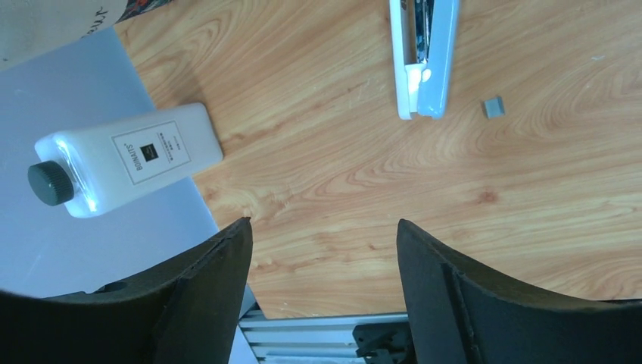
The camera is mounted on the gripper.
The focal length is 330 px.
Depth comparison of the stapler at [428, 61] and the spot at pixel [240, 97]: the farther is the spot at pixel [240, 97].
